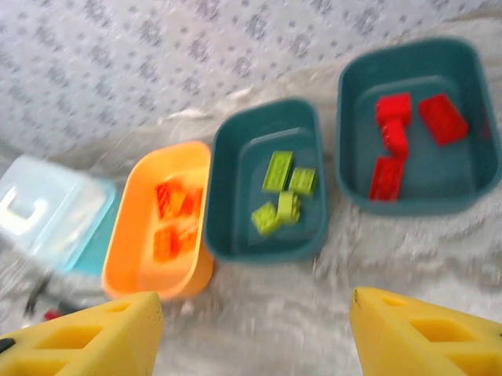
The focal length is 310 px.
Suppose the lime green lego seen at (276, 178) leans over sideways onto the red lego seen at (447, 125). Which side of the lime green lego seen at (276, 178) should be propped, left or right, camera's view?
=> right
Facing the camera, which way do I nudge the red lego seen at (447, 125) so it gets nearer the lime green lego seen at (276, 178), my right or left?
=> right
